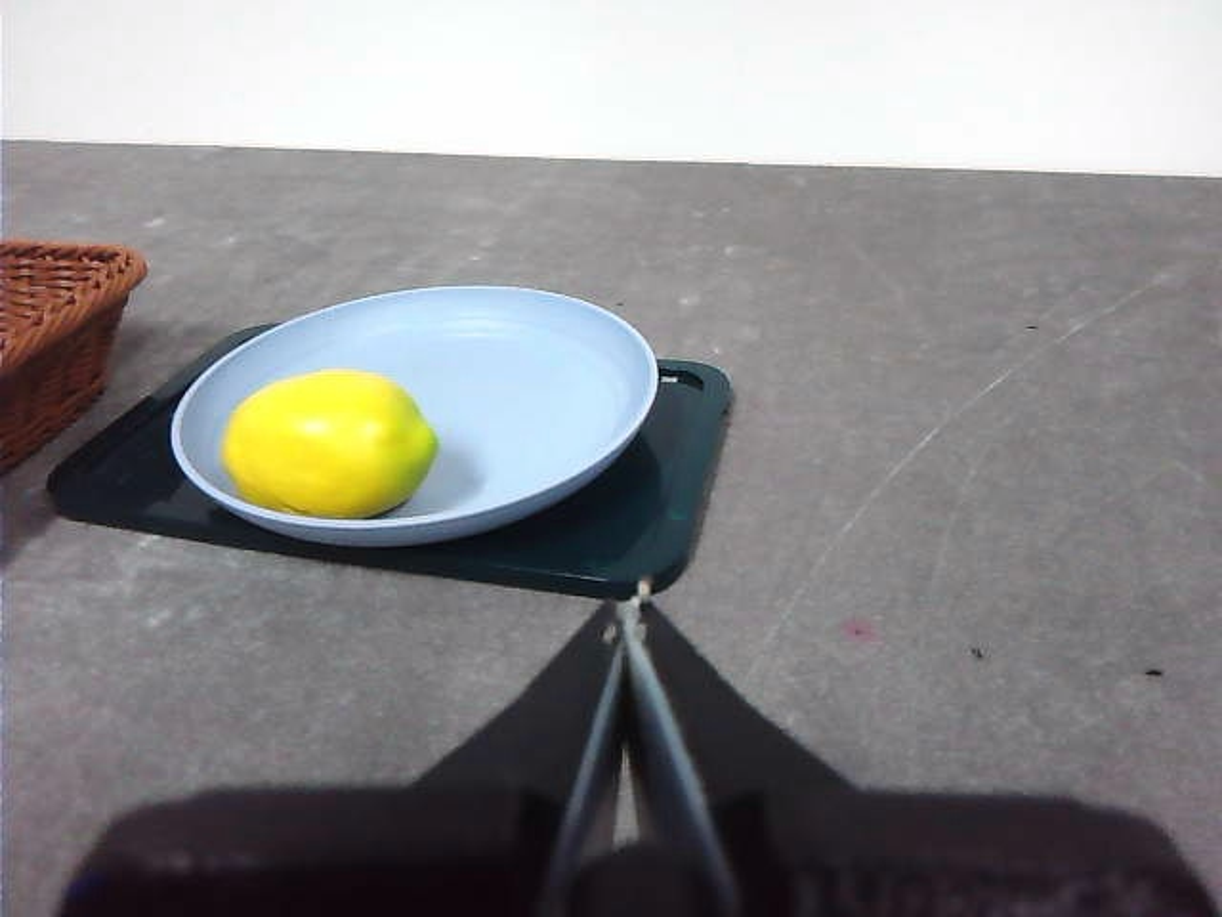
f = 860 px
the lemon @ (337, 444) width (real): 0.076 m
